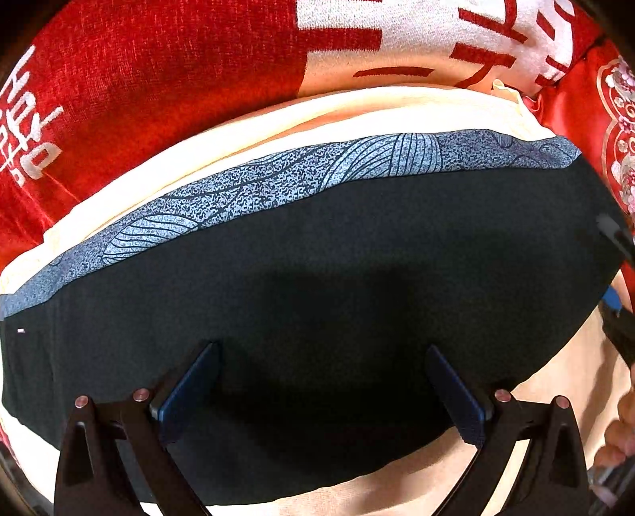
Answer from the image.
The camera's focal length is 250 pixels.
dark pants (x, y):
(318, 297)
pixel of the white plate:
Not in this picture.
